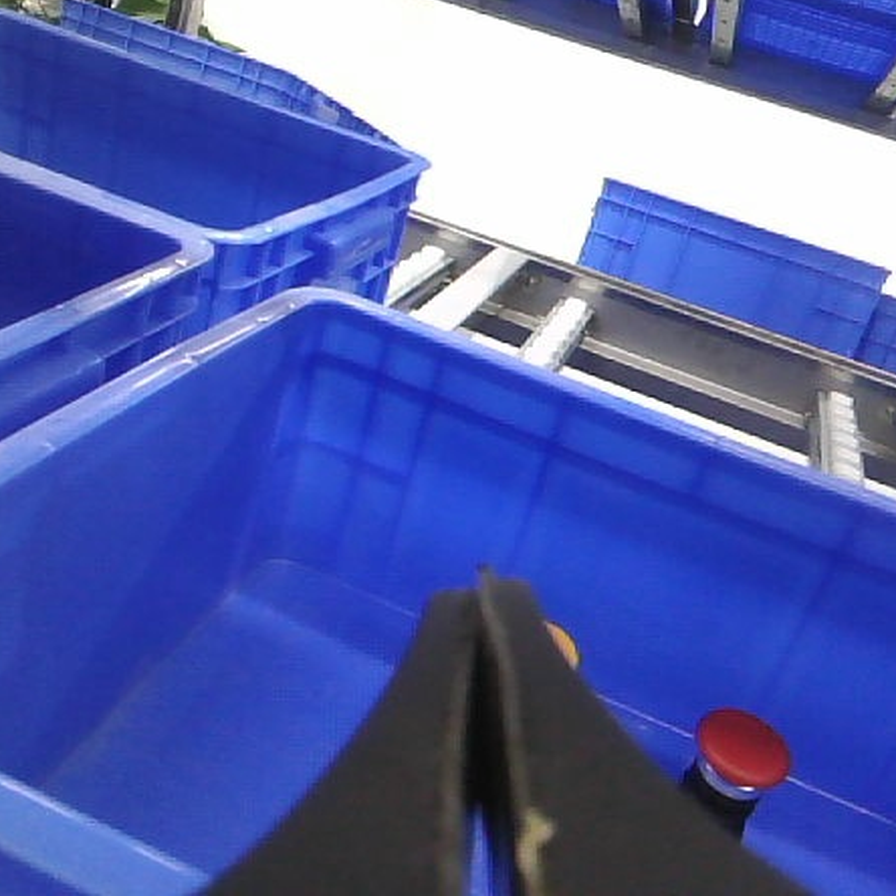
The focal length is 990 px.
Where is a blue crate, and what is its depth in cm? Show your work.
Pixel: (796, 289)
Edges: (594, 221), (871, 314)
Apparent span = sqrt((871 - 594)^2 + (314 - 221)^2) = 292 px
Real span: about 42.3 cm
Distance from the camera = focal length * real span / apparent span = 990 * 42.3 / 292 = 143.4 cm
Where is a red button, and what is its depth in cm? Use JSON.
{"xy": [741, 745], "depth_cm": 41.2}
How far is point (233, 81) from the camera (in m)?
1.534
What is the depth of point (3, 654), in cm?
33.0
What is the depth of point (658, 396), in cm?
112.5
